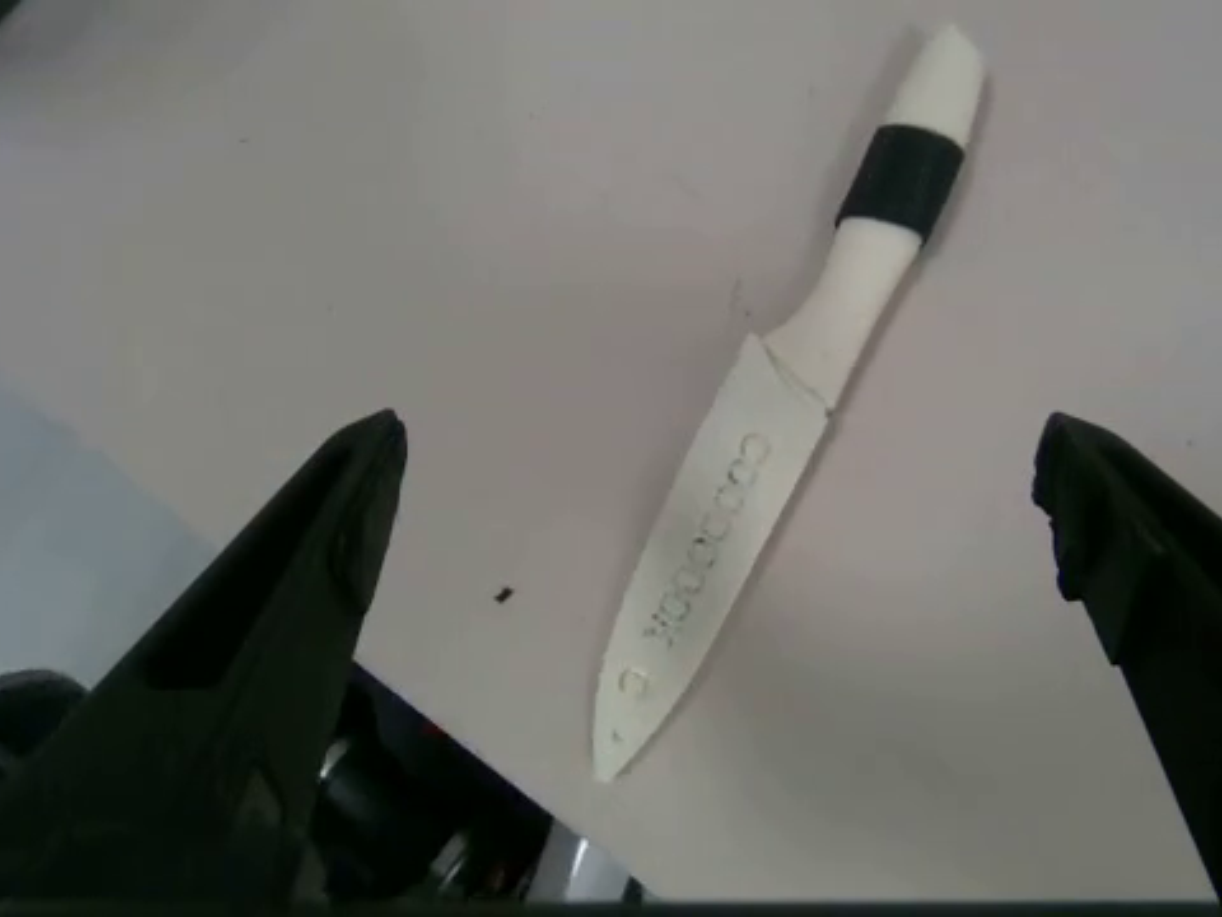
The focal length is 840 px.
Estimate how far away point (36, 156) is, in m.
0.218
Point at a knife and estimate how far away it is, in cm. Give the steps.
Pixel: (759, 434)
Opposite edges: (727, 378), (826, 430)
Apparent span = √((826 − 727)² + (430 − 378)²) = 112 px
True span ≈ 2.5 cm
Distance = focal length × true span / apparent span = 840 × 2.5 / 112 = 18.8 cm
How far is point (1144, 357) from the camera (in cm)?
18.2
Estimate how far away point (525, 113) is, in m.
0.201
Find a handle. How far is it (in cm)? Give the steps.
Pixel: (889, 212)
Opposite edges: (847, 194), (926, 236)
Apparent span = √((926 − 847)² + (236 − 194)²) = 89 px
True span ≈ 2.0 cm
Distance = focal length × true span / apparent span = 840 × 2.0 / 89 = 18.9 cm
